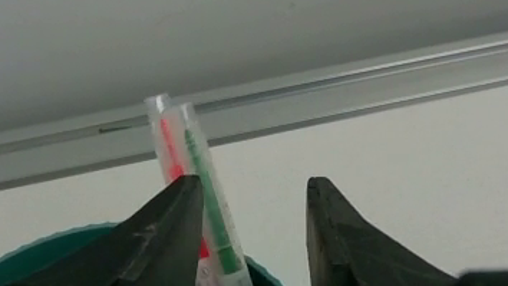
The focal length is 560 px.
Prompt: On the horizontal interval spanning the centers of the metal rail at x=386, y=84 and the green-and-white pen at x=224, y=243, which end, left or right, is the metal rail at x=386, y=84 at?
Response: right

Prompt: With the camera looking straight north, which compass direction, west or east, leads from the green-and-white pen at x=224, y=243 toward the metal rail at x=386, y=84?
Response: east

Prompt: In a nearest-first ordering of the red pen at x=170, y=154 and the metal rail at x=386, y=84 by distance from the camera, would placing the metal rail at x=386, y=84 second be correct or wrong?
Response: correct

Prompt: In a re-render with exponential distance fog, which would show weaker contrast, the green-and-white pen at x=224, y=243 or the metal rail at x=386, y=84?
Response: the metal rail

